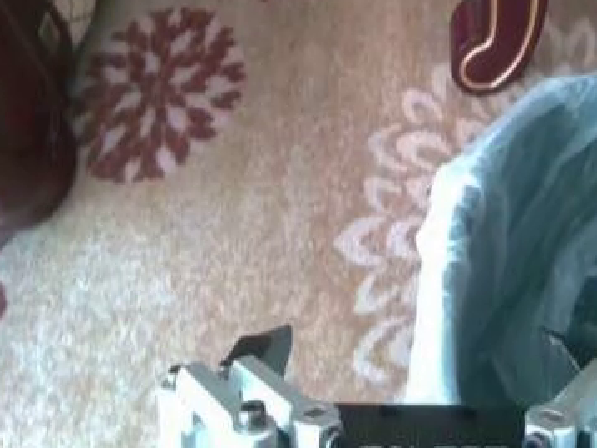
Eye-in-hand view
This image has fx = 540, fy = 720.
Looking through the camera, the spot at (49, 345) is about 25.4 inches away.
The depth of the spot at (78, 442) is 23.2 inches.
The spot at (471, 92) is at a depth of 25.9 inches.
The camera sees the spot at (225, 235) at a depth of 25.6 inches.
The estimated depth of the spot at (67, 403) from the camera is 24.0 inches.
